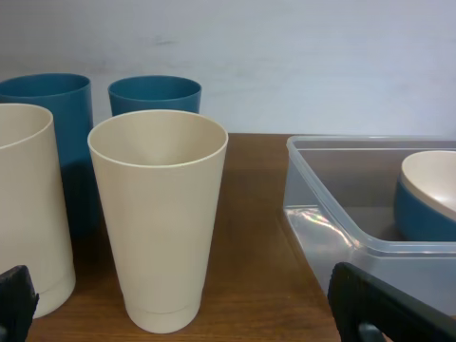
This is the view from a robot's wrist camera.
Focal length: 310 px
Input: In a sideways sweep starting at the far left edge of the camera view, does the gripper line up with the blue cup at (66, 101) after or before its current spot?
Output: before
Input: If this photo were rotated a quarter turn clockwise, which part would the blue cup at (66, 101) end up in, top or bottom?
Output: top
